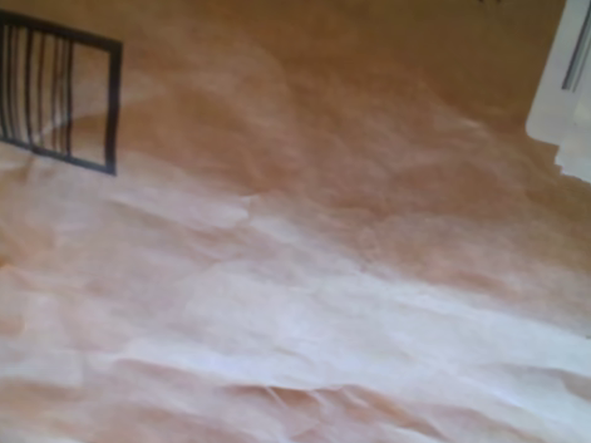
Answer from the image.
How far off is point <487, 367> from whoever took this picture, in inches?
roughly 9.2 in
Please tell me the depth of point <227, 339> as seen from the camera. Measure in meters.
roughly 0.260 m
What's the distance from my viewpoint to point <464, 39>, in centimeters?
roughly 17.7 cm
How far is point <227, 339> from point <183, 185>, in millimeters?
roughly 68 mm
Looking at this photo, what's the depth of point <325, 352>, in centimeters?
roughly 25.0 cm
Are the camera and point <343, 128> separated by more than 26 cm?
no
